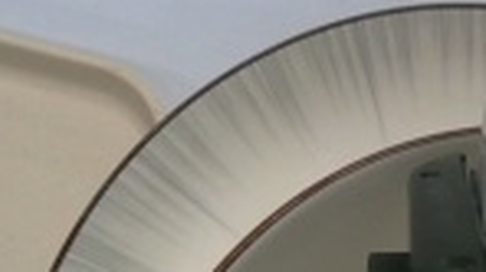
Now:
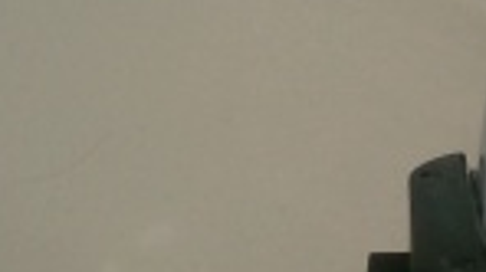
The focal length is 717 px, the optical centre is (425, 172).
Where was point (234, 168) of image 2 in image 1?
out of view
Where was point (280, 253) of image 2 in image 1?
out of view
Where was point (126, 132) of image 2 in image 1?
out of view
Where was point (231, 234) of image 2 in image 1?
out of view
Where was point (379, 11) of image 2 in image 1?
out of view
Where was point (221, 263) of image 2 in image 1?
out of view
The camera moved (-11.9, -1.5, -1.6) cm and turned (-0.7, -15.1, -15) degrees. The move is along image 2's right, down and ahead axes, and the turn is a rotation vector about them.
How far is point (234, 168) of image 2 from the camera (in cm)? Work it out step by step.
Same point in image 1: out of view, so can't triangulate
Depth by eye ≈ 25.4 cm
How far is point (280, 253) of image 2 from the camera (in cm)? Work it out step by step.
Same point in image 1: out of view, so can't triangulate
Depth by eye ≈ 23.6 cm
